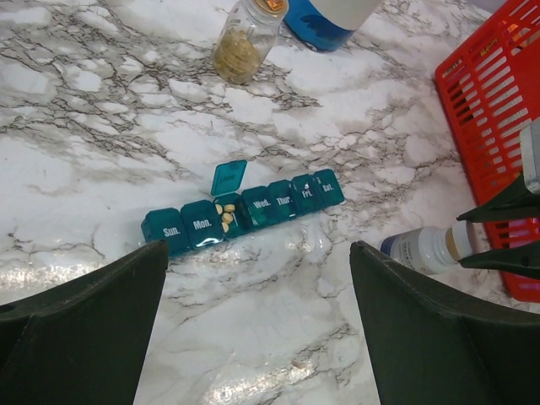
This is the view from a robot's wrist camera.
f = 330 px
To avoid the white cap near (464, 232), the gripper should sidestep left.
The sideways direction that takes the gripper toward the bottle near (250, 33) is left.
